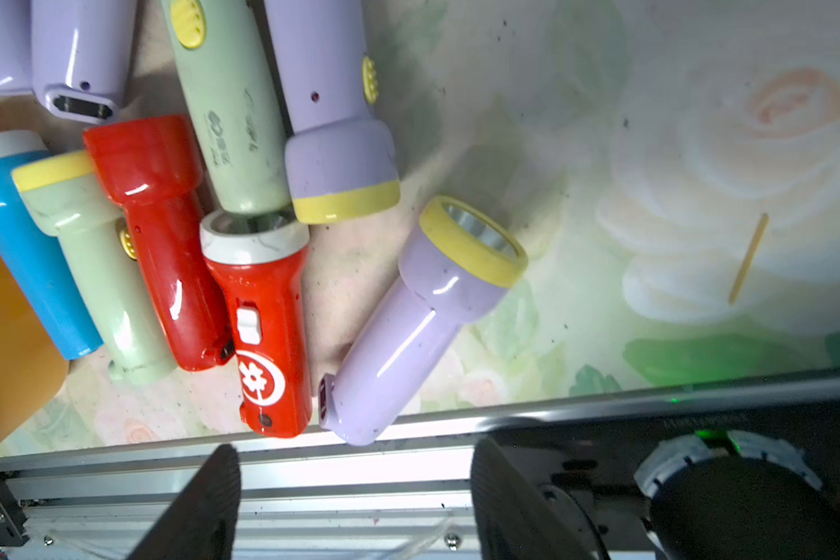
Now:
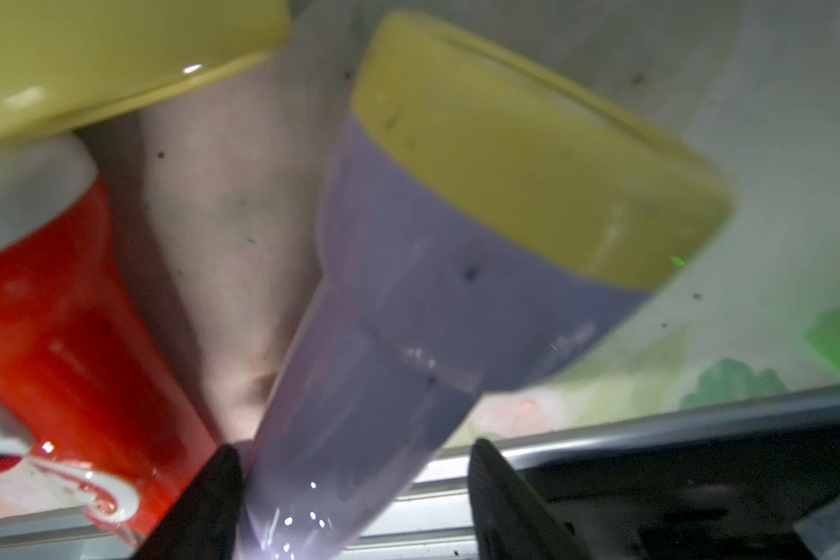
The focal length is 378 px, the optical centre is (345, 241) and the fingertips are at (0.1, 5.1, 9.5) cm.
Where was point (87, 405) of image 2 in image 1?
[282, 329]
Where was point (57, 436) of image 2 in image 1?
[268, 340]
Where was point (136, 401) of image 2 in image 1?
[296, 336]
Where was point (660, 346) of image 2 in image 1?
[553, 354]
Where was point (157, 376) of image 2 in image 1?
[302, 329]
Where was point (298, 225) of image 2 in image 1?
[381, 265]
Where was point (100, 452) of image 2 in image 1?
[280, 354]
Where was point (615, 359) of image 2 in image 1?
[531, 359]
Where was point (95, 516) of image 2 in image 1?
[255, 400]
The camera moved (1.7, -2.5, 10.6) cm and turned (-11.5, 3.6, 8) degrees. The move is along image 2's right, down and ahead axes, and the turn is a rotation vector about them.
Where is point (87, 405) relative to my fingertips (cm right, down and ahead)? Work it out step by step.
In image 1: (282, 329)
Lens distortion: small
With the camera's turn undone = (282, 329) rotated by (11.5, -3.6, -8) degrees = (267, 262)
Shift in x = 267 - 87 = 180 px
Pixels from centre = 267 - 345 = -78 px
Depth = (focal length × move right - pixels from centre × move ahead) / shift = (378 × 1.7 - (-78) × 10.6) / 180 = (642.6 - (-826.8)) / 180 = 1469.4 / 180 = 8.2 cm
Right of the camera ≈ -5.6 cm
Down from the camera ≈ 3.3 cm
From the fingertips = (right, down, depth) - fingertips = (-5.6, 3.3, 8.2) - (0.1, 5.1, 9.5) = (-5.7, -1.8, -1.3) cm
Would closing now pinch that exact spot? no
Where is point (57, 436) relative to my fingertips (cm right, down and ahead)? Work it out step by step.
In image 1: (268, 340)
Lens distortion: small
With the camera's turn undone = (268, 340) rotated by (11.5, -3.6, -8) degrees = (255, 274)
Shift in x = 255 - 57 = 198 px
Pixels from centre = 255 - 345 = -90 px
Depth = (focal length × move right - pixels from centre × move ahead) / shift = (378 × 1.7 - (-90) × 10.6) / 198 = (642.6 - (-954)) / 198 = 1596.6 / 198 = 8.1 cm
Right of the camera ≈ -6.2 cm
Down from the camera ≈ 3.9 cm
From the fingertips = (right, down, depth) - fingertips = (-6.2, 3.9, 8.1) - (0.1, 5.1, 9.5) = (-6.3, -1.2, -1.4) cm
Would closing now pinch that exact spot? no
